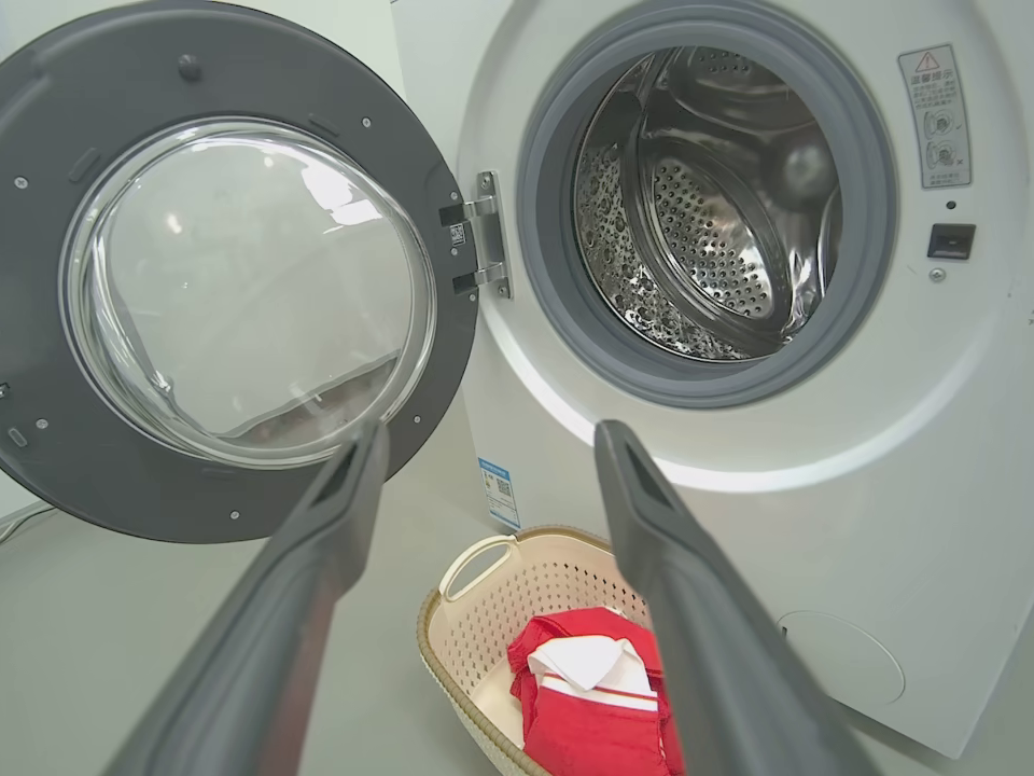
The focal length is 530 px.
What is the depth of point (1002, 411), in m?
0.310
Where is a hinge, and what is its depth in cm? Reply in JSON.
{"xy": [486, 231], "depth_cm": 58.1}
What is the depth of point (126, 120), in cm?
36.5
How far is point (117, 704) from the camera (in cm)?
67.6
